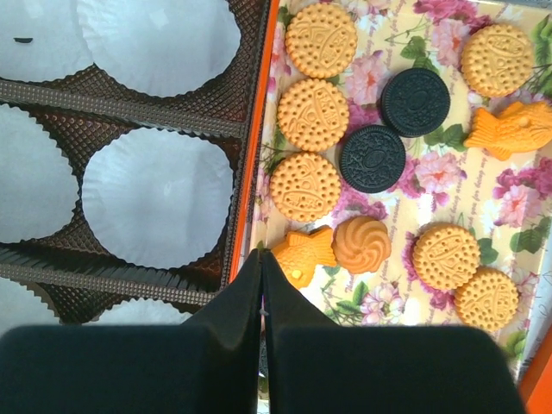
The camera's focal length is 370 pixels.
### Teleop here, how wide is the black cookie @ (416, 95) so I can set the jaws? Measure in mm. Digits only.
47

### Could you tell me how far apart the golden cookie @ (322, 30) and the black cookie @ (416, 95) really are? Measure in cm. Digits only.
7.6

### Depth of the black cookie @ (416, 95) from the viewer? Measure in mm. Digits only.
247

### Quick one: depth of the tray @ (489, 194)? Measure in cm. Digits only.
27.3

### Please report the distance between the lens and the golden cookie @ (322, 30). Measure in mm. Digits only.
242

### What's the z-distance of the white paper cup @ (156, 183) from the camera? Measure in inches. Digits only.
10.0

